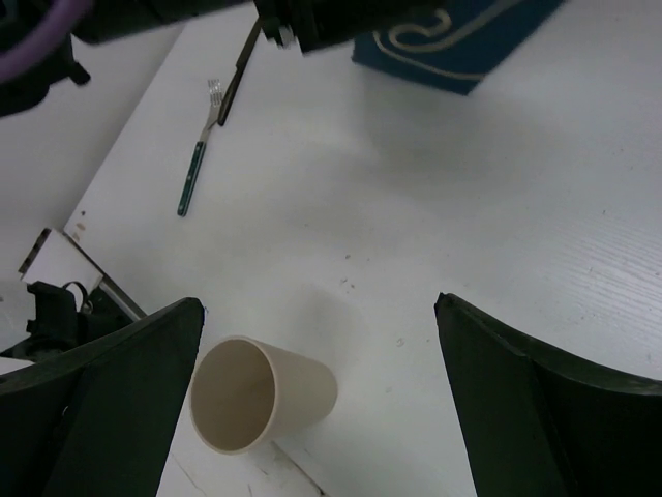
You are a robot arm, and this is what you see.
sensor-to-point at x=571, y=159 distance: 36.8 cm.
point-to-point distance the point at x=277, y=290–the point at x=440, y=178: 21.9 cm.
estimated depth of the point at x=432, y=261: 40.1 cm.
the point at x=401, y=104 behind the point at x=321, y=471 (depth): 7.4 cm.
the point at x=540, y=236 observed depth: 36.3 cm.
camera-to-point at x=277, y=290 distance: 47.6 cm.
